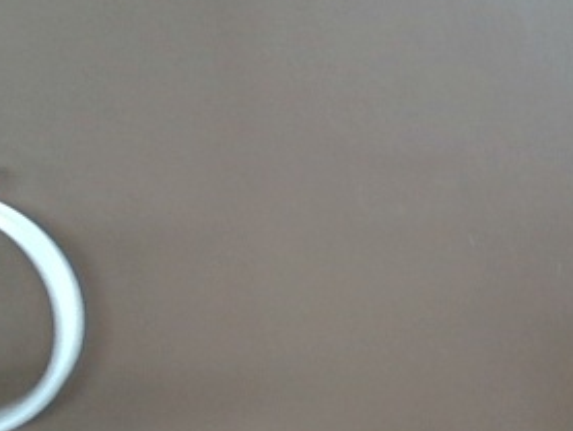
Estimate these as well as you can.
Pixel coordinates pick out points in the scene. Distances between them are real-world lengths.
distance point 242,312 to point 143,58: 6.6 inches
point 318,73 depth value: 19.7 inches
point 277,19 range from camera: 19.5 inches
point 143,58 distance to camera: 19.6 inches
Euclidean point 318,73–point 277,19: 1.6 inches
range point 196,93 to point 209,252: 3.9 inches
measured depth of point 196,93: 19.8 inches
